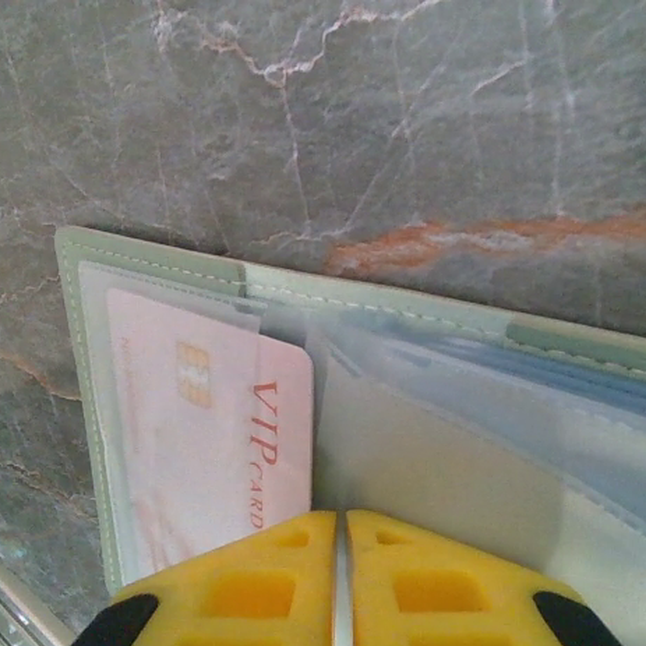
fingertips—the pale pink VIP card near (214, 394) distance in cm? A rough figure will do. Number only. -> 3
